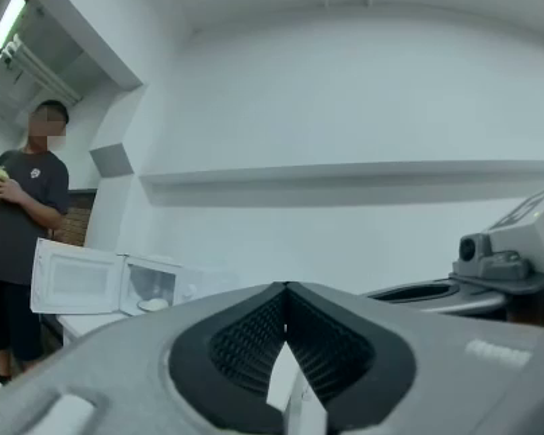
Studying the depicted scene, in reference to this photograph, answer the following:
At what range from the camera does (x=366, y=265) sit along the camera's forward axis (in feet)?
2.835

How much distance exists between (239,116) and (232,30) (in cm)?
118.9

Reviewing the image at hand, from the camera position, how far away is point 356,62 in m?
0.947

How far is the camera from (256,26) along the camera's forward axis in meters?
1.306

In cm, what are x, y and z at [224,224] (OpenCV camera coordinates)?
(-26.0, 3.9, 110.4)

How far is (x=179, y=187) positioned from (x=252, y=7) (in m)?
1.787

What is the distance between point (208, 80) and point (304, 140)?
3.083 feet

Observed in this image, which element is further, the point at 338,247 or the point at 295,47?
the point at 295,47

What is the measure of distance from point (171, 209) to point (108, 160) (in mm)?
565

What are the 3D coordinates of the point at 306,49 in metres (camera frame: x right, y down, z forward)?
(0.218, -1.132, 1.075)

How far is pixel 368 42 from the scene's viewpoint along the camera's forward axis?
37.92 inches

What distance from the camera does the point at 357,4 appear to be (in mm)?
1102

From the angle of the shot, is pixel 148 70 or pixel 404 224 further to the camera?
pixel 148 70

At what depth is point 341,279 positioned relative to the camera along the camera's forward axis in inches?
34.80

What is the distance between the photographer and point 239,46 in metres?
1.267

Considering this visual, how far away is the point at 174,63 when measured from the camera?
4.573ft

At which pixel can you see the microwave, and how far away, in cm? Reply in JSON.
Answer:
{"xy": [164, 283], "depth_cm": 101.8}
